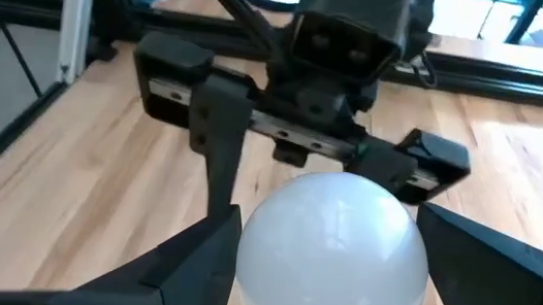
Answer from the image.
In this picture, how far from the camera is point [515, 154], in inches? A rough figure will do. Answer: Approx. 15 in.
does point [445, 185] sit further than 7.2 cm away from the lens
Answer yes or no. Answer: Yes.
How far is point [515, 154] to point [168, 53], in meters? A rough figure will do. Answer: Approx. 0.41 m.
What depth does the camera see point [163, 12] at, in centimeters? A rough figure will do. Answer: Approx. 51 cm.
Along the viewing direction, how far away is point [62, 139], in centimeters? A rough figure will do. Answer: Approx. 35 cm.
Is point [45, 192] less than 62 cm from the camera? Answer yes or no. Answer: Yes.
